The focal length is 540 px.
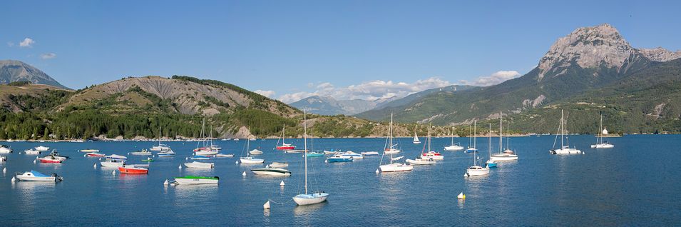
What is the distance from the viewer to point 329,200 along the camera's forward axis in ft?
235

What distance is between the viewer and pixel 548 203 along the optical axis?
70.2 m

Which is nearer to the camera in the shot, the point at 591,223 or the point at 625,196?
the point at 591,223

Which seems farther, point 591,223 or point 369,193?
point 369,193

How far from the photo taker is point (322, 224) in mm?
57062

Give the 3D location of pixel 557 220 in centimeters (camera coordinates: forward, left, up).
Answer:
(5966, -2392, -1172)

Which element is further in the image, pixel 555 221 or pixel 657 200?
pixel 657 200

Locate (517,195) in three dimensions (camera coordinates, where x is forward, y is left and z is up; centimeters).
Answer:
(7731, -2520, -1174)

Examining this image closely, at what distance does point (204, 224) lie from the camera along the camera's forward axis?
57094 millimetres

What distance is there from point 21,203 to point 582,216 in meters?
68.9

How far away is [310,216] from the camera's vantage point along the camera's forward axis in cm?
6116

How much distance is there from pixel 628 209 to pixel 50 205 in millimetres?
71470

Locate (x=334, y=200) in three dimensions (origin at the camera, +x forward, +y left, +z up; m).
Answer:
(71.94, 0.85, -11.58)

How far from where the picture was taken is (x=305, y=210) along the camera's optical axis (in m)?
64.6

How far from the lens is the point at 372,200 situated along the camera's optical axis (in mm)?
73188

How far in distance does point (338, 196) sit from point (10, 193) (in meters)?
47.7

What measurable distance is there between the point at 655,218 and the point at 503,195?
21237 mm

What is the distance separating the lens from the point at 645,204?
68.7 m

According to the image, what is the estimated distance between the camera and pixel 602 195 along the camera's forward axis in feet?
252

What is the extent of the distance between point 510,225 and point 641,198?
28789mm

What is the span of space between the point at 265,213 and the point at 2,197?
129ft
